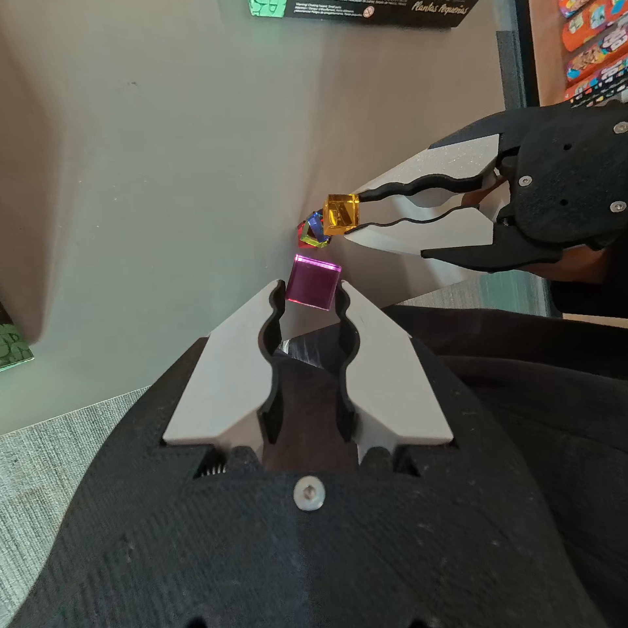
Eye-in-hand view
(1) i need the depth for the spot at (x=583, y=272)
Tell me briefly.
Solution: Looking through the camera, the spot at (x=583, y=272) is about 0.189 m away.
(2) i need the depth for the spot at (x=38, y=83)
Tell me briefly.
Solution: Looking through the camera, the spot at (x=38, y=83) is about 0.213 m away.
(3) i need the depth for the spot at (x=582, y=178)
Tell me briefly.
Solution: Looking through the camera, the spot at (x=582, y=178) is about 0.138 m away.
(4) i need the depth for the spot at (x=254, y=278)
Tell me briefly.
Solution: Looking through the camera, the spot at (x=254, y=278) is about 0.281 m away.
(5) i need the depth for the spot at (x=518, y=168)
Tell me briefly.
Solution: Looking through the camera, the spot at (x=518, y=168) is about 0.152 m away.
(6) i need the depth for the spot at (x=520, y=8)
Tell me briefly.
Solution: Looking through the camera, the spot at (x=520, y=8) is about 1.261 m away.
